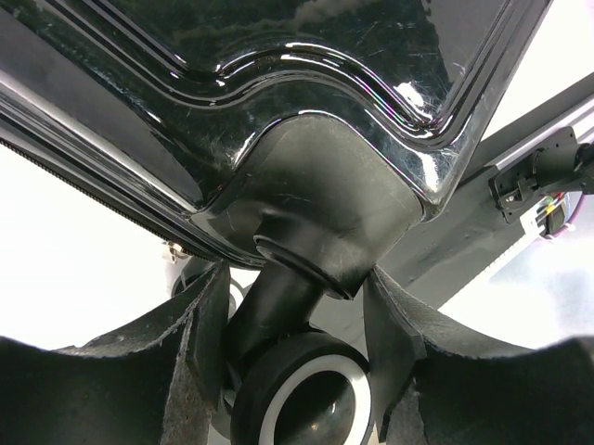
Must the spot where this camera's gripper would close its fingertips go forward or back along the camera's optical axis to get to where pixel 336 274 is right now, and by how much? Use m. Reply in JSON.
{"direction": "back", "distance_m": 0.030}

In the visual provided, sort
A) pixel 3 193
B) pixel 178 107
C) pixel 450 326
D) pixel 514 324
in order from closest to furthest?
1. pixel 450 326
2. pixel 178 107
3. pixel 3 193
4. pixel 514 324

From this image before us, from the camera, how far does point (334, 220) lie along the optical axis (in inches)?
4.80

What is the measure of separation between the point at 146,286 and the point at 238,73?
250 millimetres

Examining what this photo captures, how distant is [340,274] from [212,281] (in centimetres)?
4.1

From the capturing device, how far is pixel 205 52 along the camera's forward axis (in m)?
0.102

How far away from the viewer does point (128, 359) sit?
52 millimetres

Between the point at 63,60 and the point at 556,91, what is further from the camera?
the point at 556,91

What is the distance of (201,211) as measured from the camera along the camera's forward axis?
0.112 metres

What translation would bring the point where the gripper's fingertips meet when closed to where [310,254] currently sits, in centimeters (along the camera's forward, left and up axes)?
(-3.2, -0.4, 0.9)

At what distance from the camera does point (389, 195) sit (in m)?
0.128

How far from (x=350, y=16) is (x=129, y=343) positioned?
0.109 meters

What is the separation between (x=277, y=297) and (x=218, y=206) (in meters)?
0.034

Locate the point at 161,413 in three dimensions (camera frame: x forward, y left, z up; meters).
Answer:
(0.062, 0.024, -0.033)

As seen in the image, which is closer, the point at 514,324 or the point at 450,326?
the point at 450,326

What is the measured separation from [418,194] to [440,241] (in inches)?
13.33

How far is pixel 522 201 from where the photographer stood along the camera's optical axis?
499 millimetres

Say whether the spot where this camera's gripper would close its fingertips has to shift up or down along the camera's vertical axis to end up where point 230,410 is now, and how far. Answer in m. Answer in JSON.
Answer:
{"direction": "down", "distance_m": 0.039}

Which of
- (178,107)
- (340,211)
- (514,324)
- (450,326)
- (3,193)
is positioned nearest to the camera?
(450,326)

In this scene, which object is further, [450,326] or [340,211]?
[340,211]

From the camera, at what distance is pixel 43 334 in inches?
10.85

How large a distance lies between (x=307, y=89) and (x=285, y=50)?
0.043 feet

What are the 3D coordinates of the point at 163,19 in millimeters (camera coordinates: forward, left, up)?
(96, 37, 54)

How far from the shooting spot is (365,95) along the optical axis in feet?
0.393

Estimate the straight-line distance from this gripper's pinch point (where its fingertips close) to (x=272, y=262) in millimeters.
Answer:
28

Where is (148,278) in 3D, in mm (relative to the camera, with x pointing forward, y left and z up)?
(307, 131, -47)

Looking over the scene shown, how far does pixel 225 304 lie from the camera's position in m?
0.108
